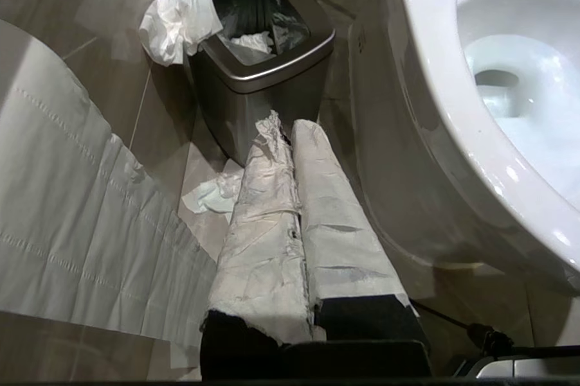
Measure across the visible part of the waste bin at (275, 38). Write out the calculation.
Physical size ≈ 22.0 cm
Opposite edges: (192, 82), (324, 13)
Size in the image = √((324 − 192)² + (82 − 13)²) = 149 px
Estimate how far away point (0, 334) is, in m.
0.300
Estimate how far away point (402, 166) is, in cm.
64.6
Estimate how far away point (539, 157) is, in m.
0.522
